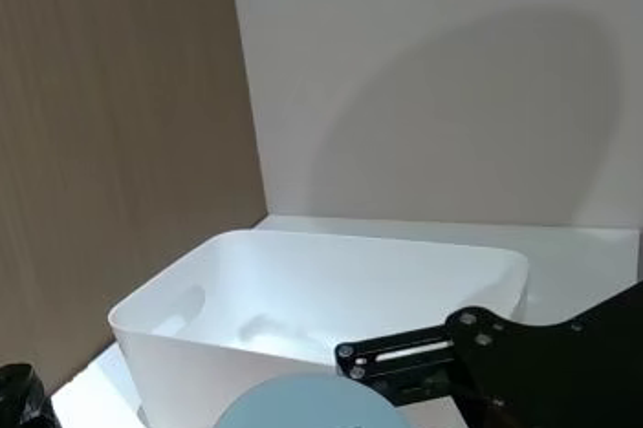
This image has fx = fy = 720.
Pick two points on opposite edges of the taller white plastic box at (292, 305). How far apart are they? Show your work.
Physical span ≈ 28.2 cm
Edge pixels: (132, 374), (439, 243)
Span in pixels = √((439 - 132)² + (374 - 243)²) = 334 px
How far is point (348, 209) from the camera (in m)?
1.008
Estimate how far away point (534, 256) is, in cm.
83.6
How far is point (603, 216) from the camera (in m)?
0.870
